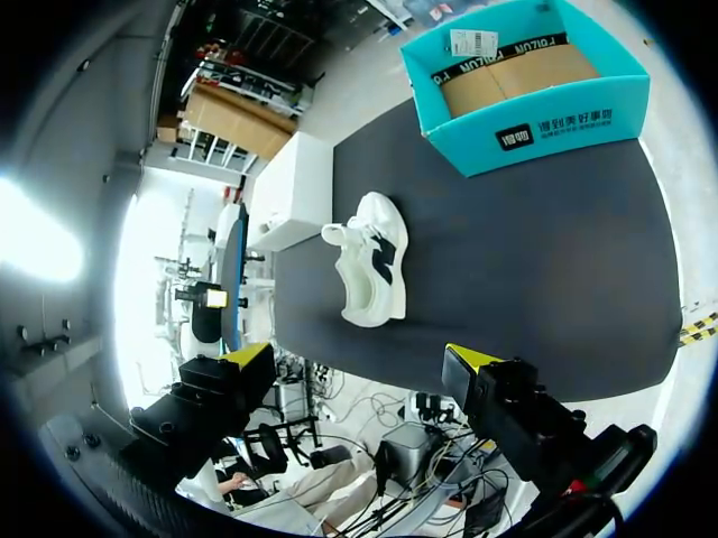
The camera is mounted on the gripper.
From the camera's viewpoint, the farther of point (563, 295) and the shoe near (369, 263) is the shoe near (369, 263).
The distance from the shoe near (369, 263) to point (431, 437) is 40.3 in.
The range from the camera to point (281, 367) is 83.7 in.
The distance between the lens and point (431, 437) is 35.3 in.
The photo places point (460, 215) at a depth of 16.0 in.
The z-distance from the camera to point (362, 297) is 18.6 in.
